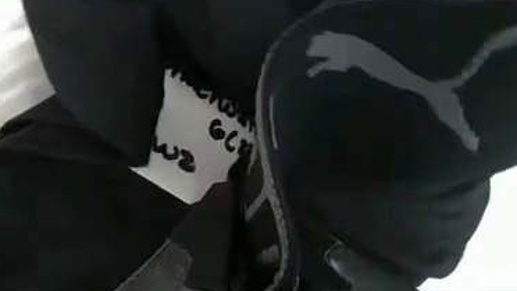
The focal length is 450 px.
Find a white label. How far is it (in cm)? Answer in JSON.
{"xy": [202, 139], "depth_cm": 12.6}
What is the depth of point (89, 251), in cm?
12.6
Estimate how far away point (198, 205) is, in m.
0.094
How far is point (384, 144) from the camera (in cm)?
13.5
